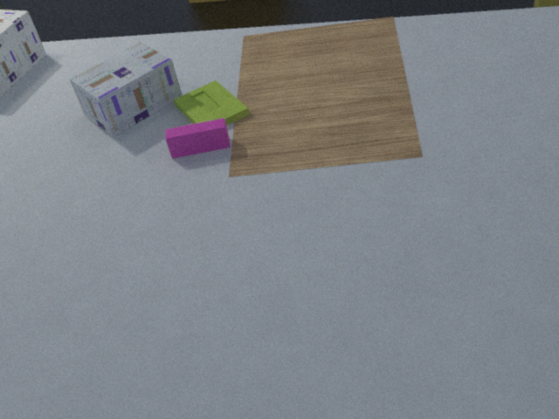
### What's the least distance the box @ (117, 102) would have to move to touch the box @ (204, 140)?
Approximately 9.4cm

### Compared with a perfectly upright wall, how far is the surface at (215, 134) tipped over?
Approximately 0 degrees

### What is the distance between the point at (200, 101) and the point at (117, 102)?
Approximately 12.2cm

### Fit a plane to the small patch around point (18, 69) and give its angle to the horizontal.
Approximately 90 degrees

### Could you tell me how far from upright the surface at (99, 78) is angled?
Approximately 90 degrees

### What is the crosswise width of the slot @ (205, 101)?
Approximately 2.3cm

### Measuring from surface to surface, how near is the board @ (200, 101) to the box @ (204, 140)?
Approximately 1.5cm

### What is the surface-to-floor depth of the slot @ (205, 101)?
Approximately 0.3cm

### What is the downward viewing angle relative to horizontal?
Approximately 43 degrees

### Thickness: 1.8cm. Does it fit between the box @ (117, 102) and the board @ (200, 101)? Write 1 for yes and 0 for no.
0

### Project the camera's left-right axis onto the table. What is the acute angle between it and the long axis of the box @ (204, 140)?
Approximately 7 degrees

